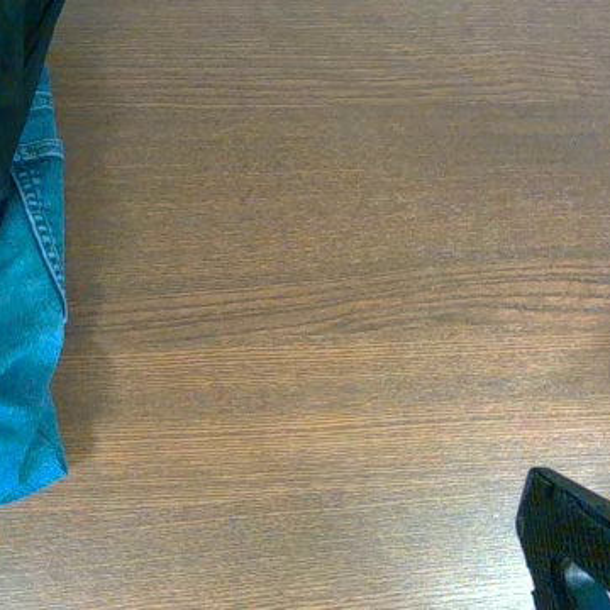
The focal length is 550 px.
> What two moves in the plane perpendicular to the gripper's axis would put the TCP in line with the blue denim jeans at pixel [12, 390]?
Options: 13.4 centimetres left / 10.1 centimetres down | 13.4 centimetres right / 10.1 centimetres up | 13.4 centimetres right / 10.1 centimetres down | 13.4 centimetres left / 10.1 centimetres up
13.4 centimetres left / 10.1 centimetres down
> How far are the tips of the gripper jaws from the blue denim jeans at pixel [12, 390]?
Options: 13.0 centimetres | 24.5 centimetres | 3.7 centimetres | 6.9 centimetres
24.5 centimetres
